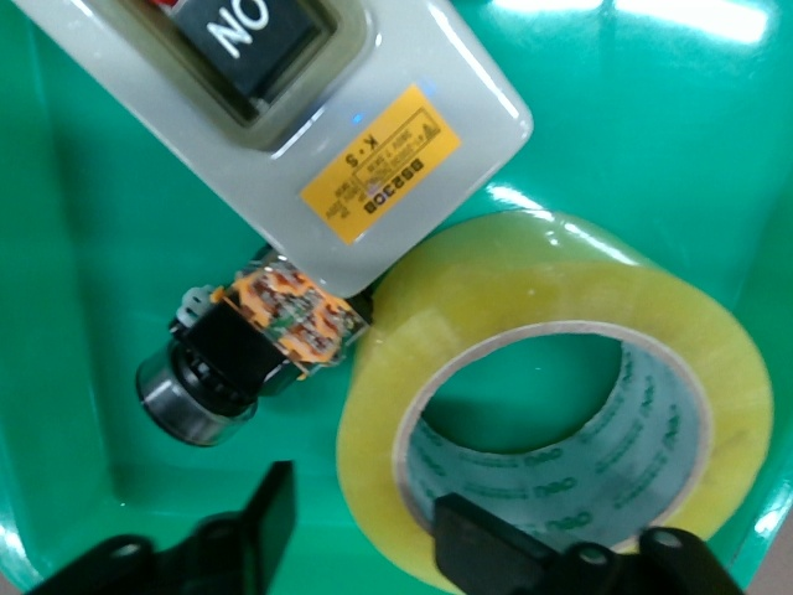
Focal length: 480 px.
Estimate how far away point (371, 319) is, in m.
0.13
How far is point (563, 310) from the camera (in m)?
0.11
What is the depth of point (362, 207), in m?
0.09
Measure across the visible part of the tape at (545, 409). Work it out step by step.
Real size ≈ 10.2 cm
Opposite edges: (339, 429), (752, 344)
Apparent size = √((752 - 339)² + (429 - 344)²) = 422 px
